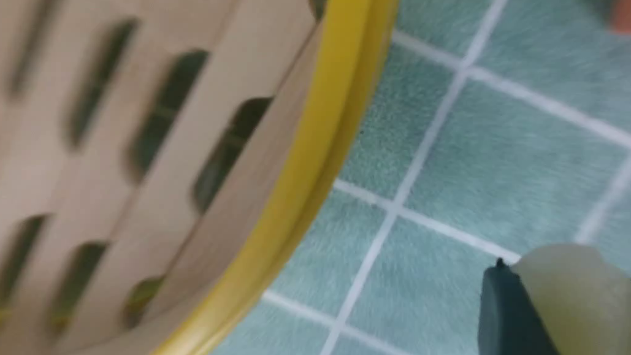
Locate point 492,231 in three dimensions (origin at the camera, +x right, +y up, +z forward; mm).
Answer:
(46, -14, 140)

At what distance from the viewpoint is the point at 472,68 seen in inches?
5.04

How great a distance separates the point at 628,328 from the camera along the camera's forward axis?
104 millimetres

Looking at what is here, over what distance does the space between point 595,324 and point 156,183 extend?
9.4 centimetres

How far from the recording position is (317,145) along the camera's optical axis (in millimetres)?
95

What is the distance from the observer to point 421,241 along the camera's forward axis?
14.4cm

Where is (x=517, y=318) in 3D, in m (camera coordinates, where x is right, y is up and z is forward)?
(0.033, -0.023, 0.090)

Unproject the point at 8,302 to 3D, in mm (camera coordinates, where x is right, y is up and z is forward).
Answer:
(-75, -31, 144)

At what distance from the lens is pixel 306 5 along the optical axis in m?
0.107

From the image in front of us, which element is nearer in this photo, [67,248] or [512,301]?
[512,301]

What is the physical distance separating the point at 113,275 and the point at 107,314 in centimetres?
1.1

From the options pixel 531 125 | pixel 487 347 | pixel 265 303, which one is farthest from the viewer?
pixel 265 303

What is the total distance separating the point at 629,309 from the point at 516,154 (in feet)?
0.148

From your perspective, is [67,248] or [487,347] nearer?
[487,347]

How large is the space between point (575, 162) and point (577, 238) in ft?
0.066

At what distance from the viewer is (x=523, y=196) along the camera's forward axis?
137 mm

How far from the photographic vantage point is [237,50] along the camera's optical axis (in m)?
0.113

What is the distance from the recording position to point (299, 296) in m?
0.154

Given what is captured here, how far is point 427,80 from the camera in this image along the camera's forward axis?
131 mm

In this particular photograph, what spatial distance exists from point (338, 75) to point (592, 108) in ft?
0.233

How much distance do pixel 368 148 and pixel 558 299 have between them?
5.7 centimetres

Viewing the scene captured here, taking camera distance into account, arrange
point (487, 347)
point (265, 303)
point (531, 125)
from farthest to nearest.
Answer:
point (265, 303)
point (531, 125)
point (487, 347)
